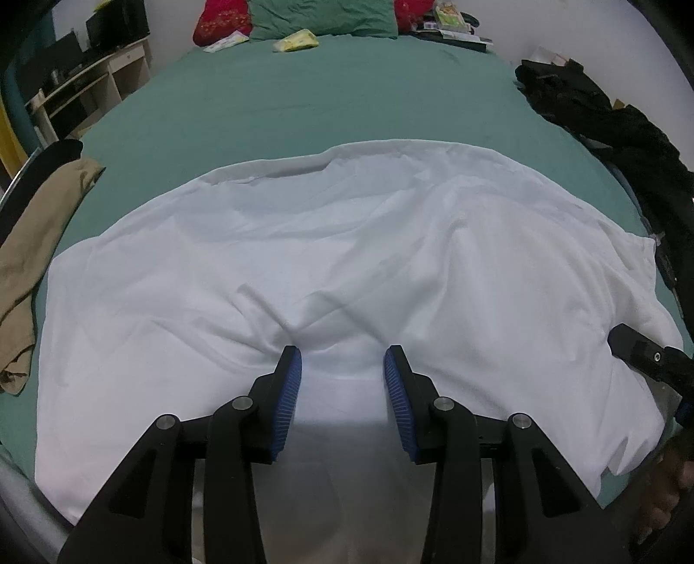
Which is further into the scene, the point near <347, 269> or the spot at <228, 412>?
point near <347, 269>
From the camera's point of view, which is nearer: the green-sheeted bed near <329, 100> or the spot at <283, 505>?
spot at <283, 505>
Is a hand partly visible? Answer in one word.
Yes
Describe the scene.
A large piece of white fabric is spread over a bed with a green sheet, with black gripper jaws in front of it. Pillows lie at the far end, with dark clothing on the right and a tan garment on the left. A desk with a dark screen stands in the back left corner.
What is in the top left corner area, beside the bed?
It is a light-coloured desk with a dark screen on it.
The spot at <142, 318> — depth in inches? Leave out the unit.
5.1
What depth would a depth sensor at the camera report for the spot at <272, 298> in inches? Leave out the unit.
5.3
